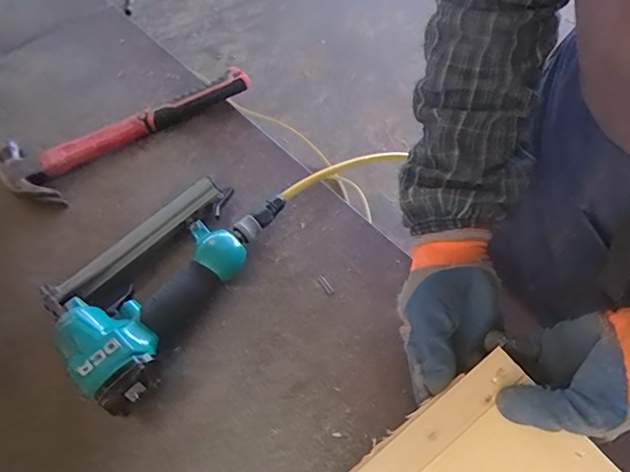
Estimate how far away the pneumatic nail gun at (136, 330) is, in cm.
48.5
